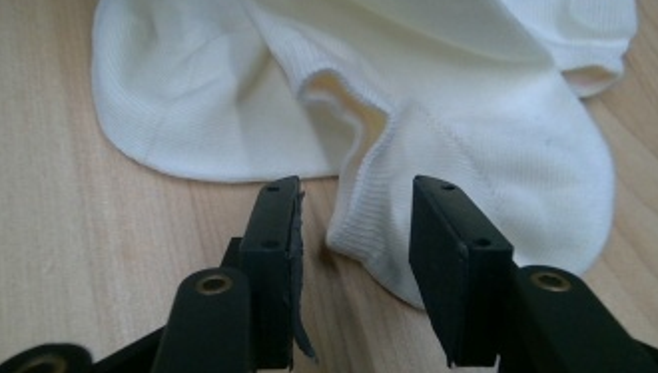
**Tell me the distance from the camera to the spot at pixel [76, 236].
(1) 166 millimetres (2) 395 millimetres (3) 108 millimetres (4) 256 millimetres**
3

**From this vantage point, how far off is the spot at pixel [98, 102]?
(1) 119 millimetres (2) 259 millimetres (3) 55 millimetres**
1

**I need the actual distance from the sock seen at [459, 122] to the spot at pixel [369, 62], not the on-screen one.
(1) 27 millimetres (2) 44 millimetres**
1

**Order the spot at pixel [176, 370] and the sock seen at [459, 122] by distance to the camera: which is closest?
(1) the spot at pixel [176, 370] (2) the sock seen at [459, 122]**
1

